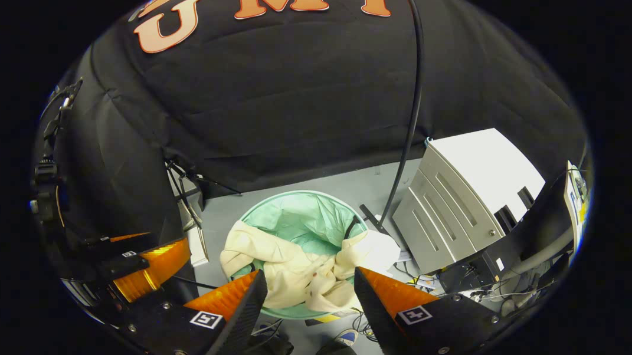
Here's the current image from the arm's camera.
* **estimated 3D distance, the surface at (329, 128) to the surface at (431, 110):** 0.675 metres
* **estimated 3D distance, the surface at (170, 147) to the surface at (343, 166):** 0.974 metres
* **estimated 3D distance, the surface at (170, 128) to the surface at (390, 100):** 1.070 metres
